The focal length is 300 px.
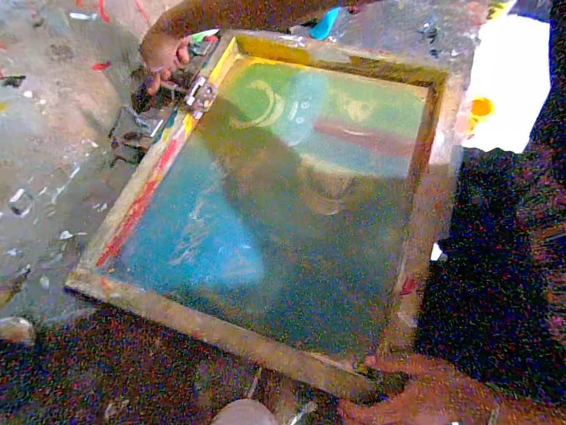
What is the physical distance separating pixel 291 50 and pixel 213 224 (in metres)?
0.38

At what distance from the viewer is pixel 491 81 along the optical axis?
100.9cm

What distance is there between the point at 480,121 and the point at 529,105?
143mm

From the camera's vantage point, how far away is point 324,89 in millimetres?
558

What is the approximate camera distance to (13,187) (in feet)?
1.42

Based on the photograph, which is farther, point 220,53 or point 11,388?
point 220,53

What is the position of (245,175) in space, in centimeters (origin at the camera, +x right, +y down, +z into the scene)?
(-6.4, -6.3, 50.2)

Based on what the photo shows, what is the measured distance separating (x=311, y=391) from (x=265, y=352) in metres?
0.07

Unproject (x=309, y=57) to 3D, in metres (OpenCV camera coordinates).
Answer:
(0.052, -0.302, 0.577)

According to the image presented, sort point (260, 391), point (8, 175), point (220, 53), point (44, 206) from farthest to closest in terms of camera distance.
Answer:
point (220, 53) → point (44, 206) → point (8, 175) → point (260, 391)

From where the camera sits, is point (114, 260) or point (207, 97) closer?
point (114, 260)

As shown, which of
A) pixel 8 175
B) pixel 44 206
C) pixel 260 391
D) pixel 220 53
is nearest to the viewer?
pixel 260 391

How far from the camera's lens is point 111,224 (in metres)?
0.45

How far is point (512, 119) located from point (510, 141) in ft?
0.25

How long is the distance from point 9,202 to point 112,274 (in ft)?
0.63

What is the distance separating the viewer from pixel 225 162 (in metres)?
0.51

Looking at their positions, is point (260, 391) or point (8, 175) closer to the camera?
point (260, 391)

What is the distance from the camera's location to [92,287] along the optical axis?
402 mm

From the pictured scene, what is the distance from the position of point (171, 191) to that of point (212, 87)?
19.7 cm

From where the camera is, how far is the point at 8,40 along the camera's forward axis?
373 millimetres

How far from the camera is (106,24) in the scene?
0.47 m

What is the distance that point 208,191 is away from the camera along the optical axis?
49.1 cm

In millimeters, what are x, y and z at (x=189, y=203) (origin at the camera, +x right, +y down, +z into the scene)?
(-153, -15, 483)
